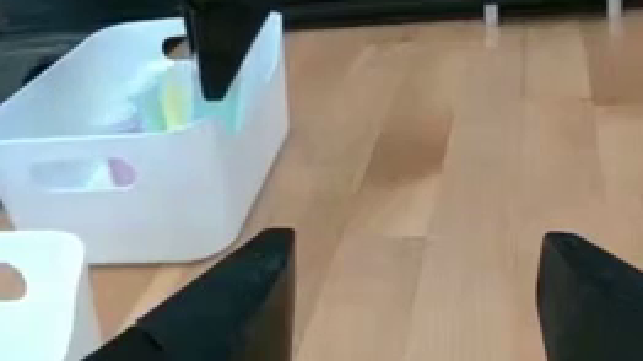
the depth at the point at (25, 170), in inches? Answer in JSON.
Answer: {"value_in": 16.5}
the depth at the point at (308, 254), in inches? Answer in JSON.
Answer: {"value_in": 17.1}
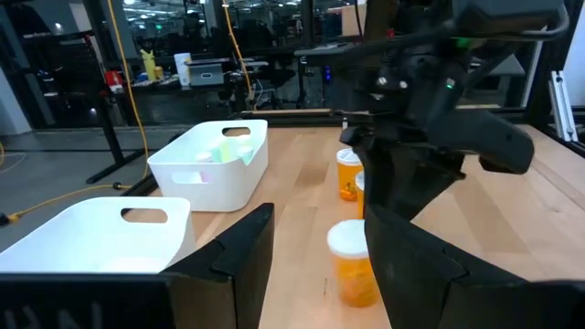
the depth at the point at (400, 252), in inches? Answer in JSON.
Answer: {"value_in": 3.0}
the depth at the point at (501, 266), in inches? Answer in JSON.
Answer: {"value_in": 11.9}
